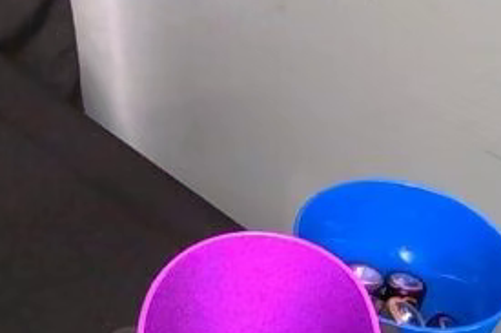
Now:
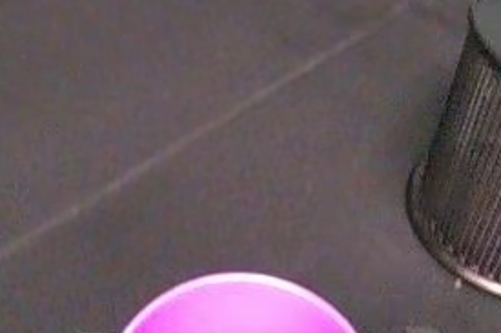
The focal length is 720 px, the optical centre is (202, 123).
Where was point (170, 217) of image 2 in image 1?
out of view
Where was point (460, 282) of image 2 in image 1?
out of view
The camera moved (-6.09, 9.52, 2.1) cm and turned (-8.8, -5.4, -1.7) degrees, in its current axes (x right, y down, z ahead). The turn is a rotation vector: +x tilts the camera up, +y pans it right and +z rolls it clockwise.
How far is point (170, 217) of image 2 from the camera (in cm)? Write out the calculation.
Match in image 1: out of view, so can't triangulate
Estimated depth ≈ 30.1 cm
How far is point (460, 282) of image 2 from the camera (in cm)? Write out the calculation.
Match in image 1: out of view, so can't triangulate
Estimated depth ≈ 27.8 cm
